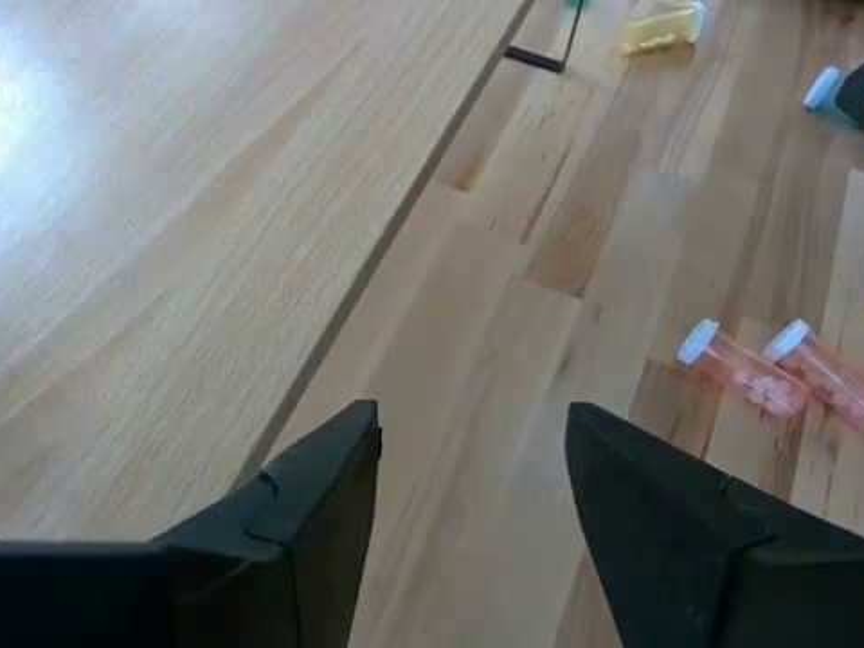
1. whats the distance gripper tips -> the yellow bottle @ (665, 29)
Report lengths in m.
0.434
2. Estimate how far from the lens the white cap @ (704, 332) is. Report lengths in m.
0.309
3. what's the side-to-side gap from the fingers to the pink bottle @ (747, 377)
Report lengths in m. Count left as positive.
-0.163
4. What lateral offset do the fingertips have to make up to be aligned with the white cap @ (704, 332)? Report lengths in m. Positive means left.
-0.135
5. Suppose you drive the end effector forward by 0.1 m. Would you still come up short of the pink bottle @ (747, 377)? Return a boolean.
true
